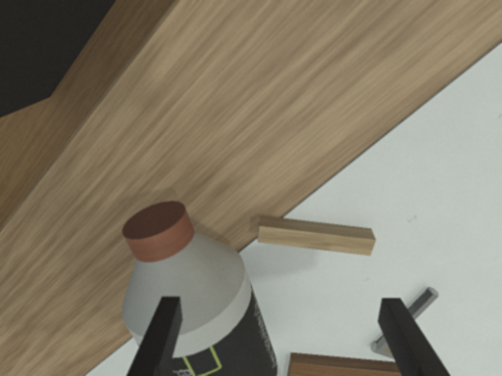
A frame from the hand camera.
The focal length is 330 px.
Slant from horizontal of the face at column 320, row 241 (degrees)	0°
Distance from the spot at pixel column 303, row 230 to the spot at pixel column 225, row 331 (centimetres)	6 cm
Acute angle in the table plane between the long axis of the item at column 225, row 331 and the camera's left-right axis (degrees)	76°
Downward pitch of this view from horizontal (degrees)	61°
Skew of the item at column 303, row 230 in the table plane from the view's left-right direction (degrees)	6°
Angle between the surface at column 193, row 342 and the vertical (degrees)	71°
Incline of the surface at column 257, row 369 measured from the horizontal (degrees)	58°
